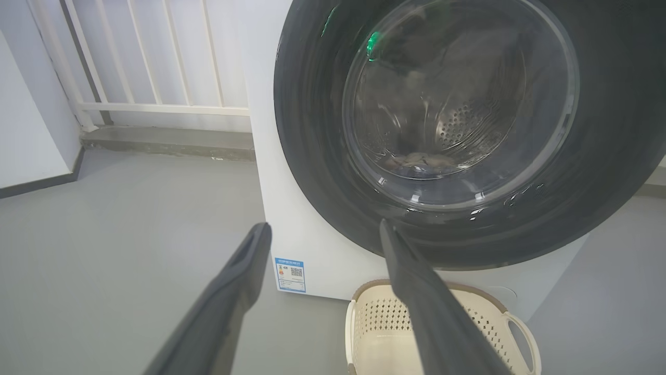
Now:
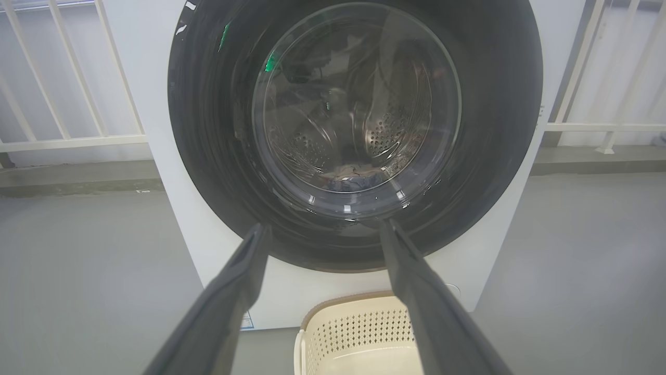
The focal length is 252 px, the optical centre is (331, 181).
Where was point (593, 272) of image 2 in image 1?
out of view
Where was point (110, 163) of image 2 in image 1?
[191, 130]
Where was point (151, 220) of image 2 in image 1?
[221, 184]
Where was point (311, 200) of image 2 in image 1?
[380, 182]
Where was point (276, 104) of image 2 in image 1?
[365, 88]
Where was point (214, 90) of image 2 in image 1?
[315, 70]
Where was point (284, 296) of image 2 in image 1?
[339, 269]
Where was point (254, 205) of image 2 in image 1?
[331, 179]
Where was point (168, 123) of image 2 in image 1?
[268, 96]
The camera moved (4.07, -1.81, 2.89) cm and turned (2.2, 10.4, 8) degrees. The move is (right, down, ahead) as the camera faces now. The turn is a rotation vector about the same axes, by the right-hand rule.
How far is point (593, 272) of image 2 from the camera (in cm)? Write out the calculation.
Same point in image 1: out of view, so can't triangulate
Depth by eye ≈ 65.8 cm
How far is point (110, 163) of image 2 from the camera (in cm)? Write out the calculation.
Same point in image 1: (191, 130)
Lens distortion: small
Without the rotation = (191, 130) rotated by (-2.2, -10.4, -8) degrees = (119, 160)
Shift in x = 119 - 110 = 9 px, too small to triangulate
Depth by eye ≈ 121.3 cm
